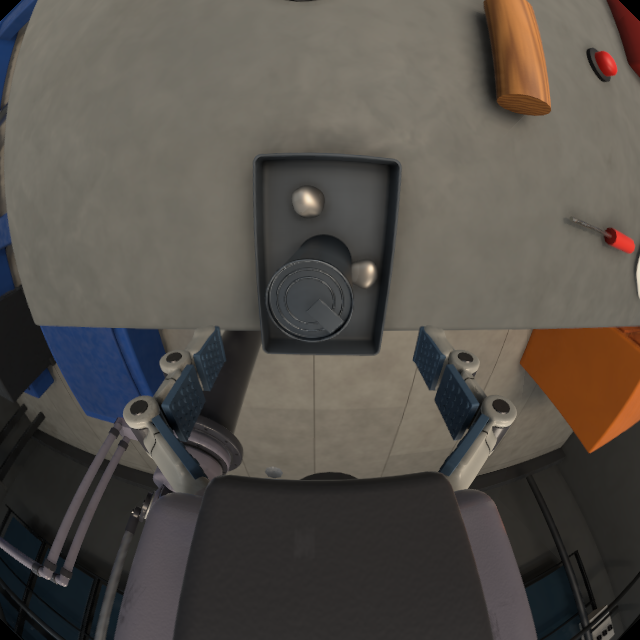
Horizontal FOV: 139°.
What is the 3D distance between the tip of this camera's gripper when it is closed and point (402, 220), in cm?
20.1

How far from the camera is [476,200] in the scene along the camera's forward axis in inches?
9.97

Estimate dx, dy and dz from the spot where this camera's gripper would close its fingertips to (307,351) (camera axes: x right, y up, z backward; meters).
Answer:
(-0.015, -0.025, -0.172)

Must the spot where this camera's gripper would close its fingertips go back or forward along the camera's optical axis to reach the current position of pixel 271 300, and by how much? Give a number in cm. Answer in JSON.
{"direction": "forward", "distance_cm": 4.5}

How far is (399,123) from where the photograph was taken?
217 mm

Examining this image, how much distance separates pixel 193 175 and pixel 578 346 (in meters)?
1.715

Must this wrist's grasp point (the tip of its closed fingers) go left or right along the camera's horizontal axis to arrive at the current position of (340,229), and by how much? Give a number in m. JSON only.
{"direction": "right", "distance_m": 0.022}

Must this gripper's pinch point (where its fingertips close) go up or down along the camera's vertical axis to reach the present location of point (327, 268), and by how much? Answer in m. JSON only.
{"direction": "up", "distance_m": 0.046}

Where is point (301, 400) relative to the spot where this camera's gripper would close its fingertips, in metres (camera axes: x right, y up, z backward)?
(-0.113, -0.481, -1.423)

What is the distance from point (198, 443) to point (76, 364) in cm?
138.7

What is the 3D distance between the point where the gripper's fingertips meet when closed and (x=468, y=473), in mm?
96

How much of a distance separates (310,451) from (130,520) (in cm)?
173.5

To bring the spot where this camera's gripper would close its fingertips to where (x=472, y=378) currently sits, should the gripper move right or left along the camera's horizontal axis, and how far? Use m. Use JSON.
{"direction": "right", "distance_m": 0.064}

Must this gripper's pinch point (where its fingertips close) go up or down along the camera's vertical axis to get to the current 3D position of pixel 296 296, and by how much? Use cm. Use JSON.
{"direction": "up", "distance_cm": 2.9}

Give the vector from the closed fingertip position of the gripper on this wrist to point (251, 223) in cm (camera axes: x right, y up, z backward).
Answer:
(-7.5, 11.9, -13.1)

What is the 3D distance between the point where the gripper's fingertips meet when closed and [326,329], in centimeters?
4.9

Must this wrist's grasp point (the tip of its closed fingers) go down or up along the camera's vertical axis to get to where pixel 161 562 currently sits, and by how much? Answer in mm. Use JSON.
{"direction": "down", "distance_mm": 30}

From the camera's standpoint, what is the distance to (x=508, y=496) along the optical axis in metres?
2.098

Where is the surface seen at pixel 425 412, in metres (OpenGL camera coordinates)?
(0.728, -0.638, -1.646)

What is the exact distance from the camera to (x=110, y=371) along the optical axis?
1051 mm
